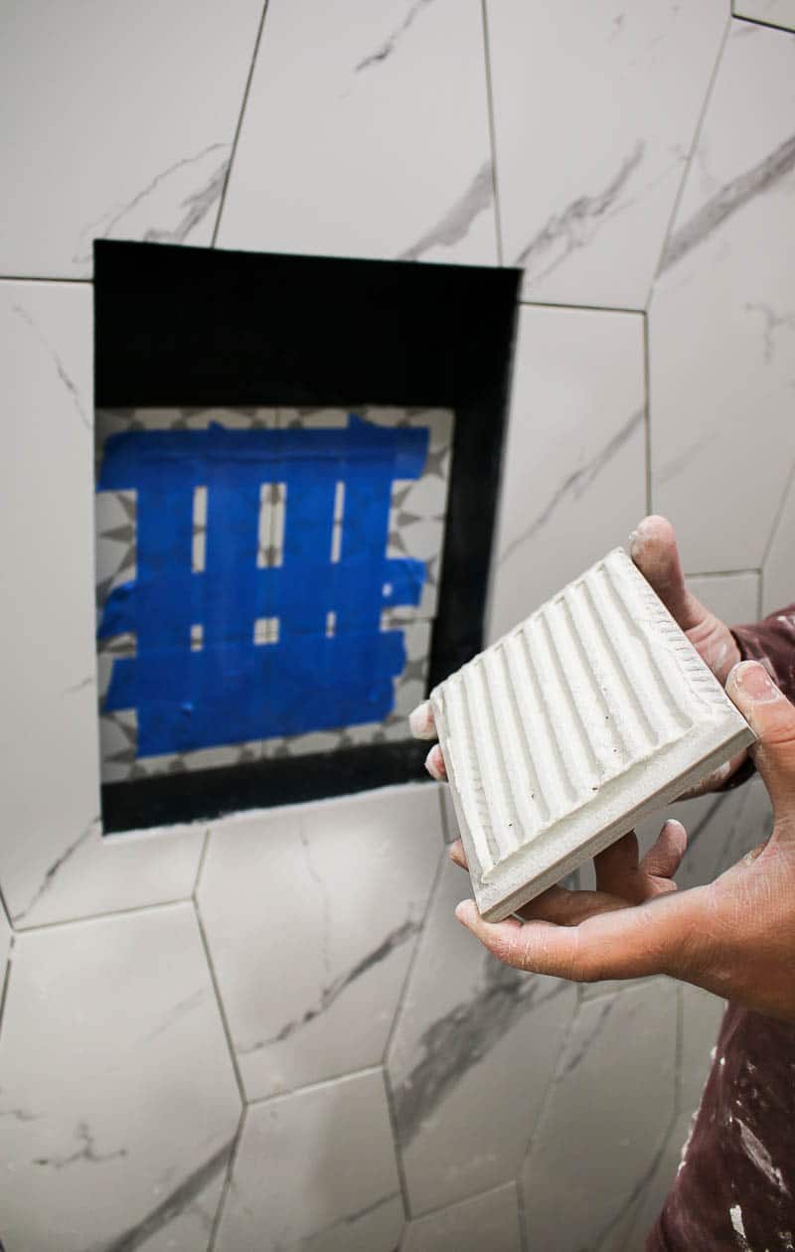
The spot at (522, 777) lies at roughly 58.5 centimetres from the camera.
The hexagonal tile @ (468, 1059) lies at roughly 93.0 centimetres from the camera.
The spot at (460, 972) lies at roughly 90.5 centimetres from the camera.
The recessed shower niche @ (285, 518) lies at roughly 81.0 centimetres from the camera.
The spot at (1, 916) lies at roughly 74.4 centimetres from the camera.
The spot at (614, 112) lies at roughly 73.6 centimetres from the camera.
